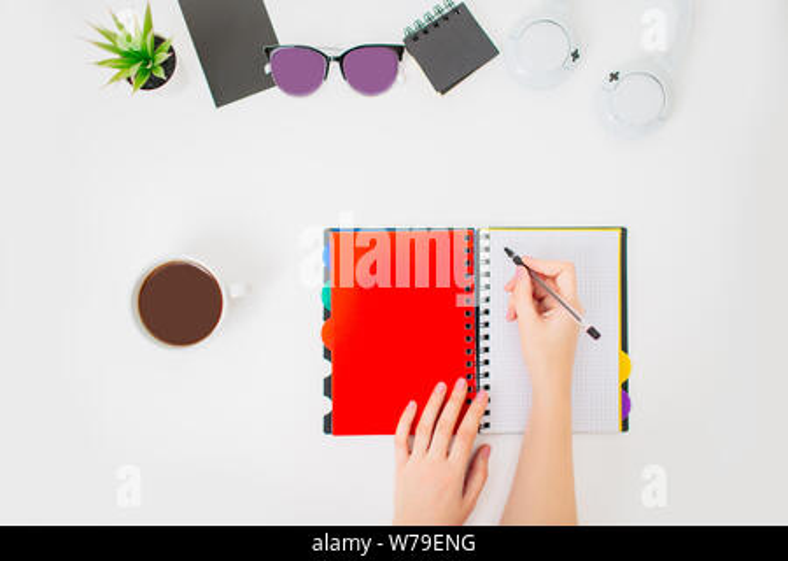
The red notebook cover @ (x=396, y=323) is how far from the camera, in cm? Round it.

70 cm

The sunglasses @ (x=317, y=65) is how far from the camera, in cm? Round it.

68 cm

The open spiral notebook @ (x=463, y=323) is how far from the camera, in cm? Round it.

70 cm

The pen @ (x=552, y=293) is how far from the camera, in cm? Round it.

69 cm

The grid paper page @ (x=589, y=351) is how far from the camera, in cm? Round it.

70 cm

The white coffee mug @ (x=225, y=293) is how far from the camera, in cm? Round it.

67 cm

